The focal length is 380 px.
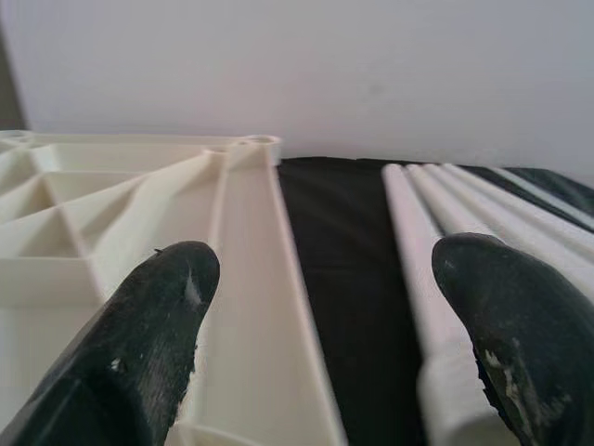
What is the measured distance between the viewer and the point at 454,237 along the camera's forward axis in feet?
0.311

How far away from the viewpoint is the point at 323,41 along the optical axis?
1.664 feet

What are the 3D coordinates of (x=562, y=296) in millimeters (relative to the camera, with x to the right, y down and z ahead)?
(46, 14, 64)

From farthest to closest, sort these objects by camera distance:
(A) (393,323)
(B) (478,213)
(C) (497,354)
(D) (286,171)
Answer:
(D) (286,171) → (B) (478,213) → (A) (393,323) → (C) (497,354)

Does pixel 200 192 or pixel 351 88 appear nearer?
pixel 200 192

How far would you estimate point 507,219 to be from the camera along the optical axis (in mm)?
293

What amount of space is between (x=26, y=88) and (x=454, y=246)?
2.050 feet

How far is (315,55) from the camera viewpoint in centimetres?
51.3

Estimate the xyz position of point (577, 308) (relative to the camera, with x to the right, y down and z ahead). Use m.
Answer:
(0.047, 0.015, 0.062)

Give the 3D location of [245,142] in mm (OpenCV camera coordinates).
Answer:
(-64, -96, 481)

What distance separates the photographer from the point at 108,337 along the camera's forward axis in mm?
58

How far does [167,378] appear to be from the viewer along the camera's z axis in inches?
2.67

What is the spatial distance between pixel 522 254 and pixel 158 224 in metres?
0.251

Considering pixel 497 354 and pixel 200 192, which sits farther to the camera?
pixel 200 192

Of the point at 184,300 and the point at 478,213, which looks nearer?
the point at 184,300

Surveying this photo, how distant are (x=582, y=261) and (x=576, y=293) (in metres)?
0.195

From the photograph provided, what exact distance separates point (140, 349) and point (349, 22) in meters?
0.531

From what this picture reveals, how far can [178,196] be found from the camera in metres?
0.339

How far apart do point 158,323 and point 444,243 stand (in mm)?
69

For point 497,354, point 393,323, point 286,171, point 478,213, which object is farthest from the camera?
point 286,171

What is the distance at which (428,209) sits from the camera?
0.344m

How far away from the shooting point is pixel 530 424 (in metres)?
0.063

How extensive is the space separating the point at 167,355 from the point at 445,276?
6.6 centimetres
